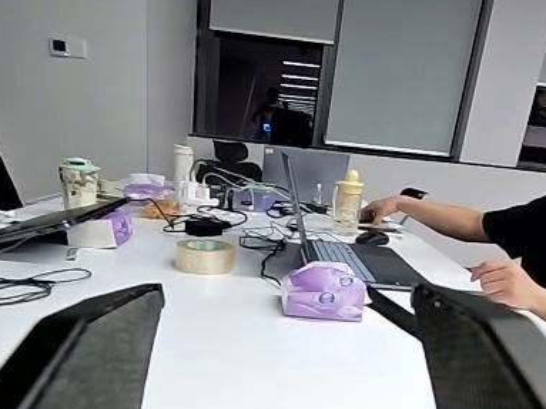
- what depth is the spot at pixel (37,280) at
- 26.7 in.
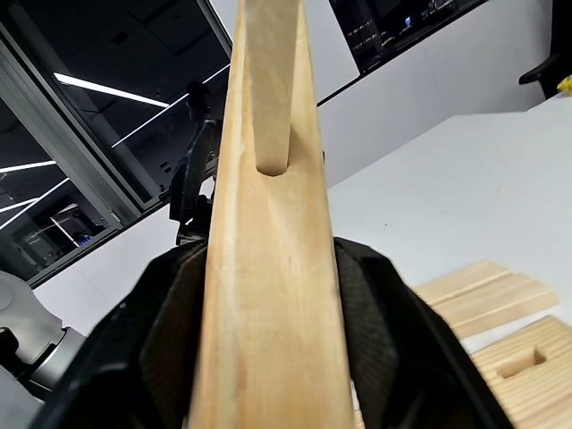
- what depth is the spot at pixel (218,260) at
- 3.1 in.
